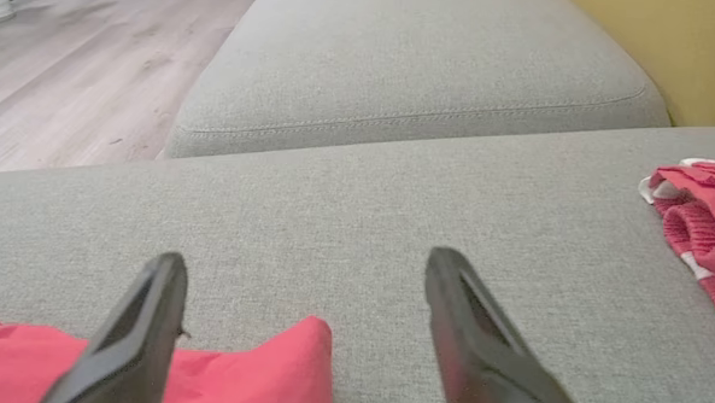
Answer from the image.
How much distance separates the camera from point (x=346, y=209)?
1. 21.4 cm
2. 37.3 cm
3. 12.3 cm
2.
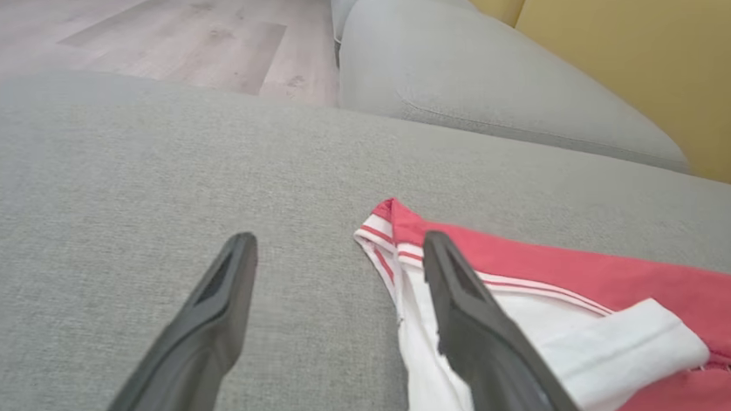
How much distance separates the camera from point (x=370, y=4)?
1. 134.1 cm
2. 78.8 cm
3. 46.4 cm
1.
